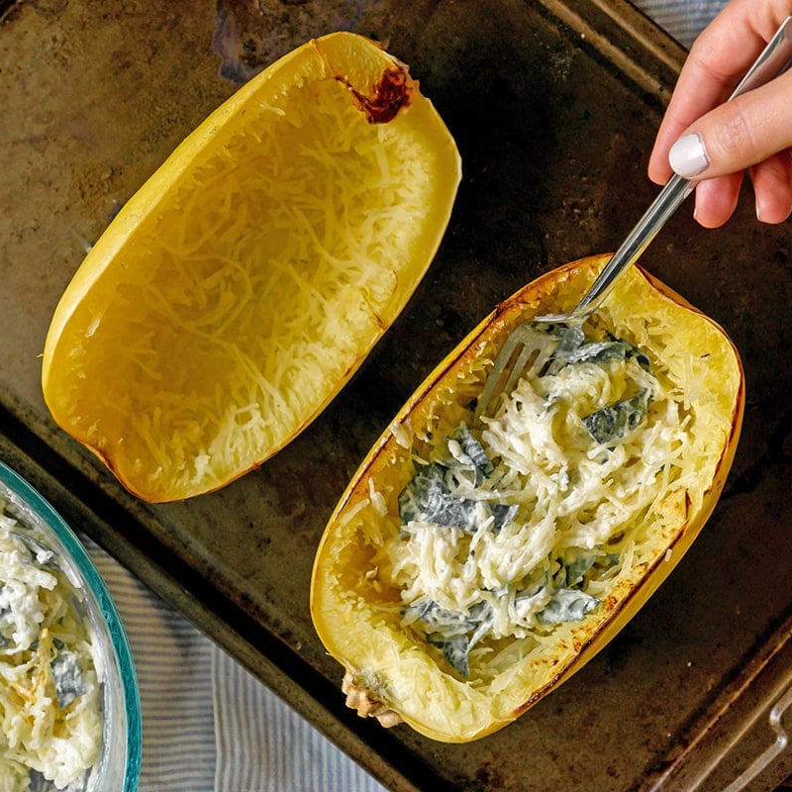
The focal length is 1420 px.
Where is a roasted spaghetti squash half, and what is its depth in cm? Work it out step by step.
Position in the image: (526, 506)
Opposite edges: (350, 706), (696, 314)
Apparent size = sqrt((696 - 350)^2 + (706 - 314)^2) = 523 px
True size: about 20.1 cm
Distance = focal length * true size / apparent size = 1420 * 20.1 / 523 = 54.6 cm
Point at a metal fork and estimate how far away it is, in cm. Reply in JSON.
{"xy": [675, 191], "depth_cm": 51.5}
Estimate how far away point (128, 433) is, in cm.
56.3
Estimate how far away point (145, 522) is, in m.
0.596
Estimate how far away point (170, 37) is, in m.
0.590
